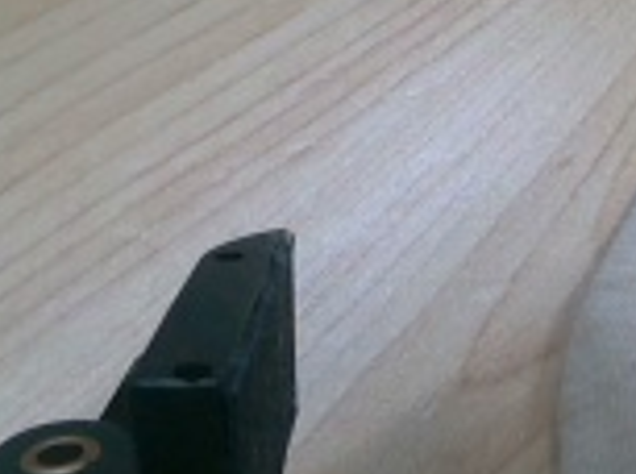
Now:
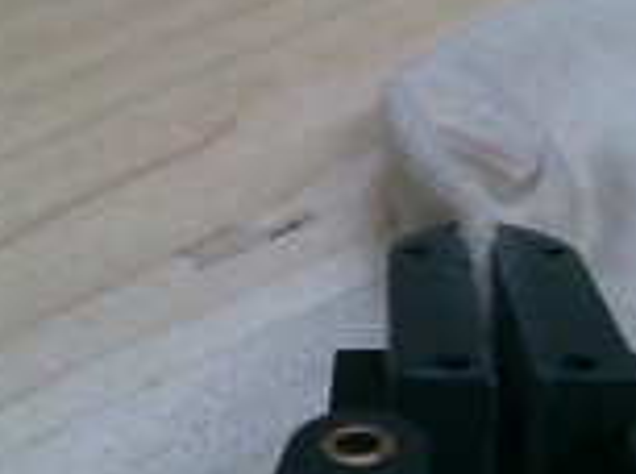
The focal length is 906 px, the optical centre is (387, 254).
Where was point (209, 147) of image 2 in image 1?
out of view
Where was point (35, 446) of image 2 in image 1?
out of view
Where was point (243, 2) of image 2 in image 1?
out of view
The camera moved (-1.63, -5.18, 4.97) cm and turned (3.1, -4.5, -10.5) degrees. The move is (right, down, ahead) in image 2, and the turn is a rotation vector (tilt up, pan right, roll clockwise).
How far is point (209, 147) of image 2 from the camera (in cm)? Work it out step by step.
Match in image 1: out of view, so can't triangulate
Depth by eye ~ 13.5 cm
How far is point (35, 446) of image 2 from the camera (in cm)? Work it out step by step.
Match in image 1: out of view, so can't triangulate
Depth by eye ~ 10.9 cm
